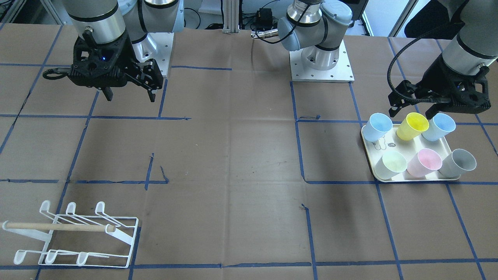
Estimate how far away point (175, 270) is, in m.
0.721
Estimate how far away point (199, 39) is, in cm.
116.9
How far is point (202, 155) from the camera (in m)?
0.898
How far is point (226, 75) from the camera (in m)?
1.080
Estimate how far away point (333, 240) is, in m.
0.781
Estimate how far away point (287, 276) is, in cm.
72.8
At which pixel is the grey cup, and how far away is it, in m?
(460, 161), 0.879 m
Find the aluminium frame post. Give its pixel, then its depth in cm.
(231, 7), 108.7 cm
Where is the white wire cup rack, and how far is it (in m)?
(98, 239), 0.746 m
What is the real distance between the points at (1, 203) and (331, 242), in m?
0.967
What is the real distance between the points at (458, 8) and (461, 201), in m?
0.667
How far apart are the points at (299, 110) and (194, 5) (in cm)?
183.3
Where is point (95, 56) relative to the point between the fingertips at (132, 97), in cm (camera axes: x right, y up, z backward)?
1.4, 3.7, 16.9
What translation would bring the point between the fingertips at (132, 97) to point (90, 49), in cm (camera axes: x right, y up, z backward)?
0.8, 4.8, 16.9
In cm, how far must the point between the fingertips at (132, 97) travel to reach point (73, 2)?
24.2
